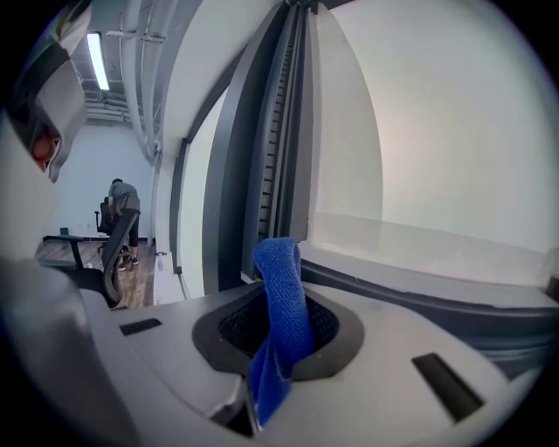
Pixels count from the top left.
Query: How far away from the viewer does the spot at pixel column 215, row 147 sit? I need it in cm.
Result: 16.5 centimetres
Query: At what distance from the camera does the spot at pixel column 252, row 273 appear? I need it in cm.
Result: 14.4 centimetres
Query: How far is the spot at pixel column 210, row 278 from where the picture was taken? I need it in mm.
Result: 161 millimetres
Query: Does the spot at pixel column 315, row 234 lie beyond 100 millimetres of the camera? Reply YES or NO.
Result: YES
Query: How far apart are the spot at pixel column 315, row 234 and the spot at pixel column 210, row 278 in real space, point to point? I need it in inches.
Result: 6.2 inches
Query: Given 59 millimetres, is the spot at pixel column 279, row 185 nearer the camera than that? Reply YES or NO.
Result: NO
